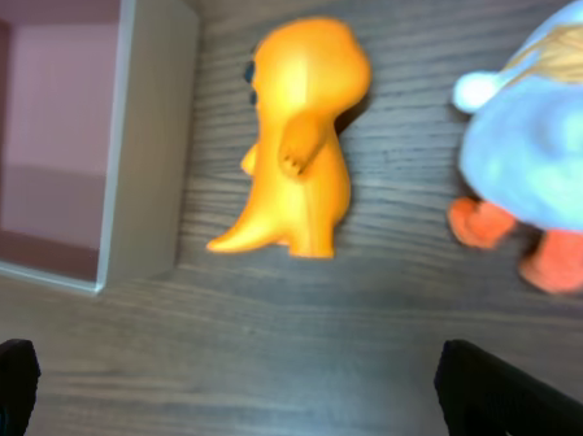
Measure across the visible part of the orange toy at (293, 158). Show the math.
True span ≈ 12.6 cm
Endpoints: (274, 242), (327, 19)
Span in the image = √((327 − 274)² + (242 − 19)²) = 229 px
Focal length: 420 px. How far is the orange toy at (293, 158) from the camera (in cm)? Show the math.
Depth = focal length × true span / span in the image = 420 × 12.6 / 229 = 23.1 cm
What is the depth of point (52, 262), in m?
0.28
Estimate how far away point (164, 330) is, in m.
0.33
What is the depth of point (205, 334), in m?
0.32
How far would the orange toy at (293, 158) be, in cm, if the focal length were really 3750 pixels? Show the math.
Depth = focal length × true span / span in the image = 3750 × 12.6 / 229 = 206.3 cm
